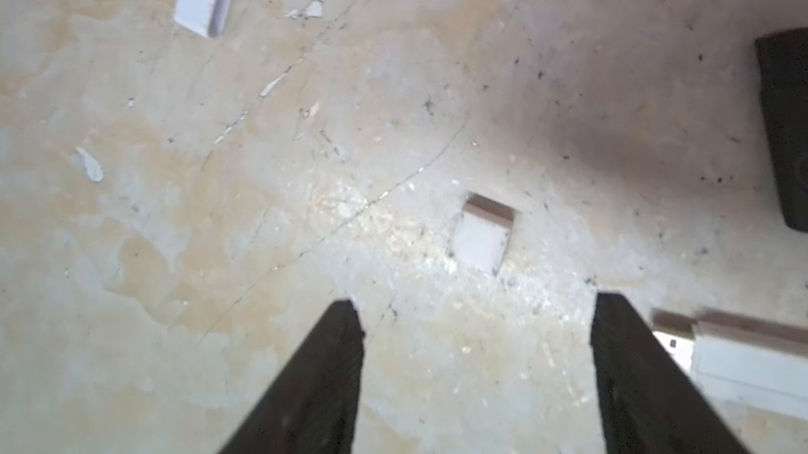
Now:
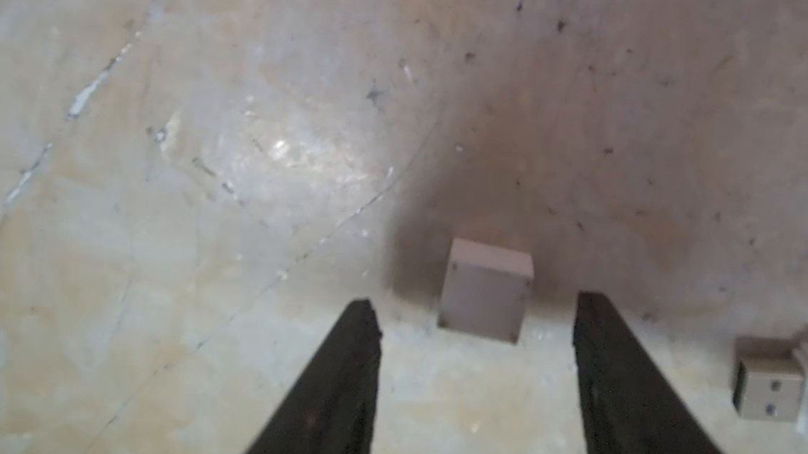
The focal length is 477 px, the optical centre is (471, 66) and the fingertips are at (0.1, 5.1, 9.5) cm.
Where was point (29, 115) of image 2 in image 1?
[239, 93]
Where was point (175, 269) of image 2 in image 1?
[297, 200]
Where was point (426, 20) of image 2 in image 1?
[462, 63]
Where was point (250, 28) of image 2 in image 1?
[365, 57]
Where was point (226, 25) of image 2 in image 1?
[353, 54]
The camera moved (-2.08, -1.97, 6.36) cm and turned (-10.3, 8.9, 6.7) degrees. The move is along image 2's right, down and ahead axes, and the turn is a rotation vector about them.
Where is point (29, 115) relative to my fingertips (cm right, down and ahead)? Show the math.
Same point in image 1: (239, 93)
Lens distortion: small
Corrected for the turn = (239, 93) rotated by (10.3, -8.9, -6.7) degrees = (139, 40)
Parallax in x = 139 - 29 = 110 px
Pixels from centre = 139 - 471 = -332 px
Depth = (focal length * move right - pixels from centre * move ahead) / parallax = (477 * (-2.08) - (-332) * 6.36) / 110 = (-992.16 - (-2111.52)) / 110 = 1119.36 / 110 = 10.2 cm
Right of the camera = (x - centre x) * depth / focal length = (29 - 471) * 10.2 / 477 = -9.5 cm
Down from the camera = (y - centre y) * depth / focal length = (115 - 66) * 10.2 / 477 = 1.0 cm
Offset = (right, down, depth) - fingertips = (-9.5, 1.0, 10.2) - (0.1, 5.1, 9.5) = (-9.6, -4.1, 0.7) cm
Would the fingertips close on that exact spot? no
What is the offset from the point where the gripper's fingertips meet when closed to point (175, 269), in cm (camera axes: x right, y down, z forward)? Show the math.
Same point in image 1: (297, 200)
Lens distortion: small
Corrected for the turn = (297, 200) rotated by (10.3, -8.9, -6.7) degrees = (229, 141)
Parallax in y = 141 - 269 = -128 px
Pixels from centre = 141 - 66 = 75 px
Depth = (focal length * move down - pixels from centre * move ahead) / parallax = (477 * (-1.97) - 75 * 6.36) / (-128) = (-939.69 - 477) / (-128) = -1416.69 / (-128) = 11.1 cm
Right of the camera ≈ -6.9 cm
Down from the camera ≈ 4.4 cm
Offset = (right, down, depth) - fingertips = (-6.9, 4.4, 11.1) - (0.1, 5.1, 9.5) = (-7.0, -0.7, 1.6) cm
Would the fingertips close on that exact spot? no
